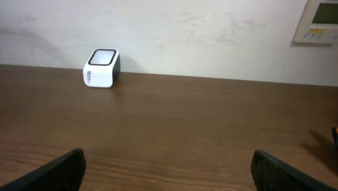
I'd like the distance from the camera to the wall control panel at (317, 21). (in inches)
19.7 inches
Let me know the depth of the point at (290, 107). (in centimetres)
46.1 centimetres
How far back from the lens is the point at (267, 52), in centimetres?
56.3 centimetres
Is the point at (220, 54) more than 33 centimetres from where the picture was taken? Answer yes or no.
Yes
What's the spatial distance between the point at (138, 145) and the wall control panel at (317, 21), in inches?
24.0 inches
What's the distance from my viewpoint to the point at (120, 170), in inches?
11.0 inches
